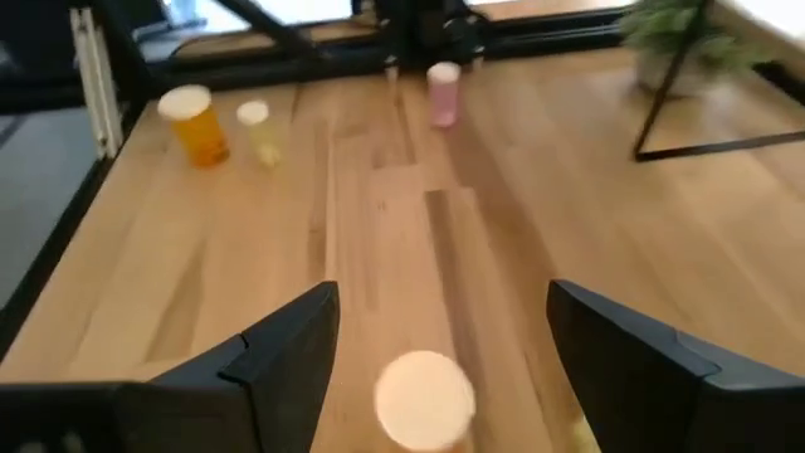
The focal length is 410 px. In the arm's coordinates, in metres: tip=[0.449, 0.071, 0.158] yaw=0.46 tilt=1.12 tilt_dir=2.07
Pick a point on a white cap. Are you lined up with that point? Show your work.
White cap: at (423, 388)
Where the gripper would land if lowered vertically: (450, 422)
Error right in the image ≈ -0.011 m
Error up in the image ≈ 0.016 m
Image right, in the arm's axes = (cos(yaw), sin(yaw)) = (cos(0.46), sin(0.46)) = (0.896, 0.444)
Image up, in the arm's axes = (-sin(yaw), cos(yaw)) = (-0.444, 0.896)
Move = error right × image right + error up × image up = -0.011 × (0.896, 0.444) + 0.016 × (-0.444, 0.896) = (-0.017, 0.009) m
New position = tip + move = (0.449, 0.071) + (-0.017, 0.009) = (0.432, 0.080) m
Length of the move = √((-0.017)² + 0.009²) = 0.019 m
Lined up (within 0.02 m)? 0.019 < 0.02, so yes
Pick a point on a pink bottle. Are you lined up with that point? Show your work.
Pink bottle: at (445, 71)
Where the gripper would land if lowered vertically: (450, 422)
Error right in the image ≈ 0.014 m
Error up in the image ≈ 0.318 m
Image right, in the arm's axes = (cos(yaw), sin(yaw)) = (cos(0.46), sin(0.46)) = (0.896, 0.444)
Image up, in the arm's axes = (-sin(yaw), cos(yaw)) = (-0.444, 0.896)
Move = error right × image right + error up × image up = 0.014 × (0.896, 0.444) + 0.318 × (-0.444, 0.896) = (-0.129, 0.291) m
New position = tip + move = (0.449, 0.071) + (-0.129, 0.291) = (0.320, 0.362) m
Length of the move = √((-0.129)² + 0.291²) = 0.318 m
Lined up (within 0.02 m)? 0.318 ≥ 0.02, so no
